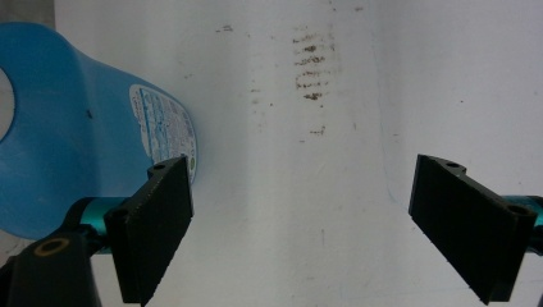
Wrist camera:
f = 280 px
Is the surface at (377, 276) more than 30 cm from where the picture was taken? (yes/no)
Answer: No
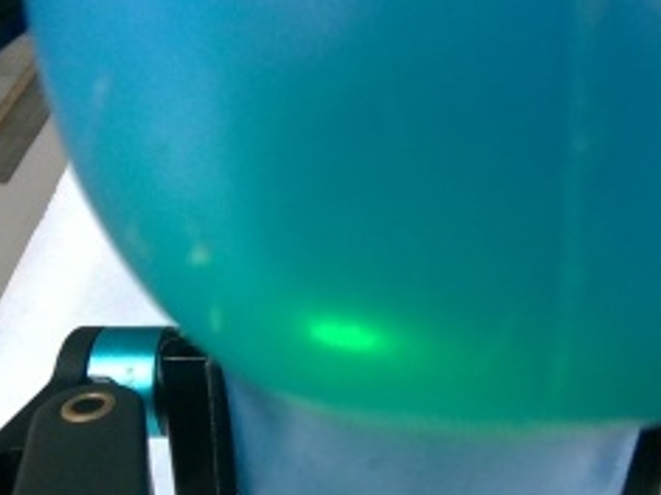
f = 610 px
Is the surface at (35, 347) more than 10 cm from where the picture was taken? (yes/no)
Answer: Yes
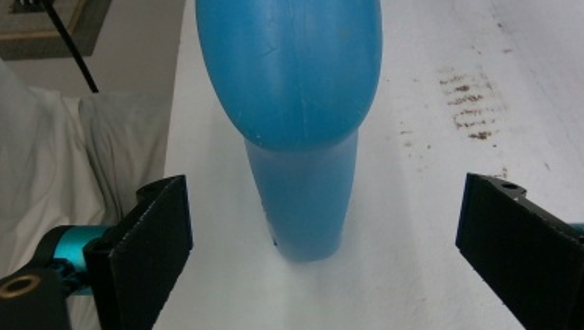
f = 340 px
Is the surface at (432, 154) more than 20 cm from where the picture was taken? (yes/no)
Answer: Yes
